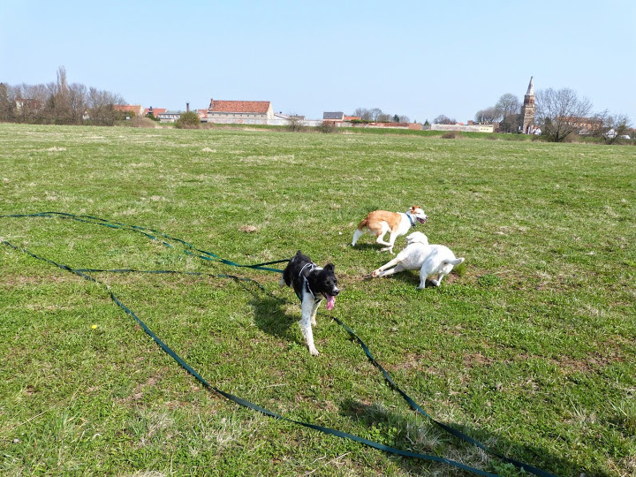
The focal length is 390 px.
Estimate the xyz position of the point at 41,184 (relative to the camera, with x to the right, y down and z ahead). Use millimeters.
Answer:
(-8706, -1713, 12164)

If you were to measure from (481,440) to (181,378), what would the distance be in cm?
255

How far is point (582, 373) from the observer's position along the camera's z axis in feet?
12.1

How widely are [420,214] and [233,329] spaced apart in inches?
188

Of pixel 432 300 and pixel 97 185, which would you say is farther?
pixel 97 185

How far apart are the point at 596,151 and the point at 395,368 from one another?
35.6m

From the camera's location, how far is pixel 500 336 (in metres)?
4.30

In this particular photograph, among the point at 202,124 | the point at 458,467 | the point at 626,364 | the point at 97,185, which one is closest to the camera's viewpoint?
the point at 458,467

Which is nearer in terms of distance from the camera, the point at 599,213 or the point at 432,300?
the point at 432,300

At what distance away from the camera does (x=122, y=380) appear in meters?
3.42

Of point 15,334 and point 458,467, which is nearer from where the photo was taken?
point 458,467

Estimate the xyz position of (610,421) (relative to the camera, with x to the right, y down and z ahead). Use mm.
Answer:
(2342, 1466, 3084)

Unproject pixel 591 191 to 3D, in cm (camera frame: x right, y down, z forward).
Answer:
(946, -164, 1335)

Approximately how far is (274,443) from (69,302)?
340 cm

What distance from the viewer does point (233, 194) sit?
1164cm

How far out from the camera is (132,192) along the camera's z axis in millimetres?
11656

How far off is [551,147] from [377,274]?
35.0 m

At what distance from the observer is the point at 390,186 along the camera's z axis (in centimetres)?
1373

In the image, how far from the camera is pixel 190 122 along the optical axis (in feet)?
193

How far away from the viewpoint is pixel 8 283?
5164 millimetres

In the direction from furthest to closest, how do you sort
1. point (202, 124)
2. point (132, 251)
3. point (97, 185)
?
point (202, 124) → point (97, 185) → point (132, 251)

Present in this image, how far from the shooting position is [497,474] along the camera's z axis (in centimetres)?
260

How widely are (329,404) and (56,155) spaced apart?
2064 centimetres
